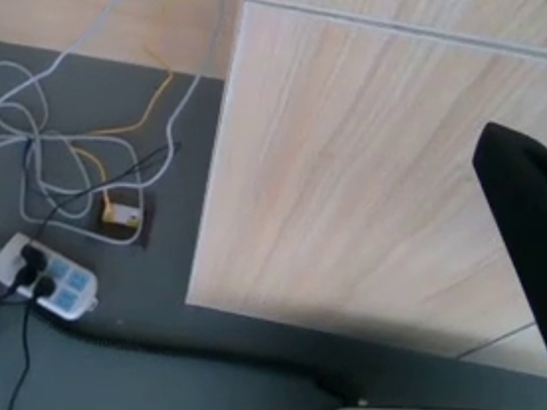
<question>Distance from the power strip at x=54, y=270 to the drawer fronts at x=446, y=96? I need it in millimeters. Roughly is fine.</question>
<answer>690</answer>
<question>Calculate the distance from the spot at x=217, y=222 to the spot at x=90, y=234. I need it in millimeters. Roughly is fine.</question>
<answer>391</answer>
<question>Report the depth value at the drawer fronts at x=446, y=96. I need it in millimeters. Roughly is fine.</question>
<answer>451</answer>
<question>depth of the spot at x=90, y=234
I need it in millimeters. Roughly is fine.</question>
<answer>996</answer>
<question>At what distance from the camera does the power strip at x=54, y=270 appear? I need it in millimeters. Roughly is fine.</question>
<answer>956</answer>
<question>Roughly how much farther back than the spot at x=217, y=222 is the spot at x=117, y=228? I need it in millimeters. Roughly is fine.</question>
<answer>328</answer>
<question>Who is nearer to the camera, the spot at x=393, y=185 or the spot at x=26, y=92?</question>
<answer>spot at x=393, y=185</answer>
